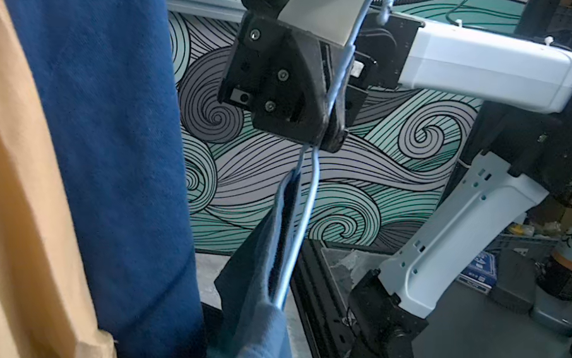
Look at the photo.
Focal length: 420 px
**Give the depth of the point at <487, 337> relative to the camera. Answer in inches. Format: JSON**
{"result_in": 31.5}

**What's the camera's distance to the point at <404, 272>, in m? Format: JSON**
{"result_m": 0.569}

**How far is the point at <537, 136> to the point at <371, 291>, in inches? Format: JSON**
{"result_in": 10.0}

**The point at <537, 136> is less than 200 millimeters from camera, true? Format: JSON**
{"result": false}

